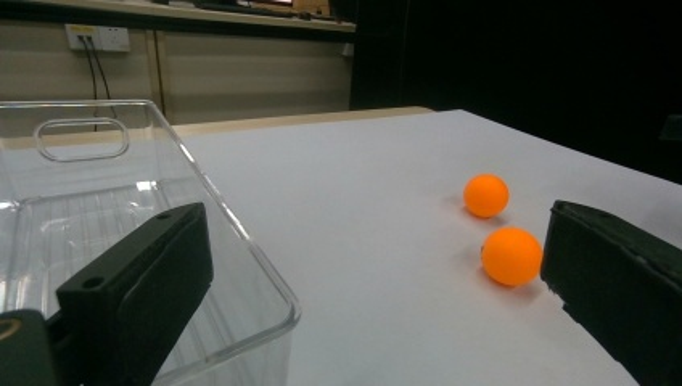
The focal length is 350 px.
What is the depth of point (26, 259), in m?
0.212
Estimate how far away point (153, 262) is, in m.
0.063
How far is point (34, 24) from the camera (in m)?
1.079
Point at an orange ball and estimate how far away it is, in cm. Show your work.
Pixel: (512, 250)
Edges: (511, 227), (511, 285)
Size in the image = 285 − 227 = 58 px
Real size ≈ 3.9 cm
Depth = focal length × real size ÷ size in the image = 350 × 3.9 ÷ 58 = 23.5 cm
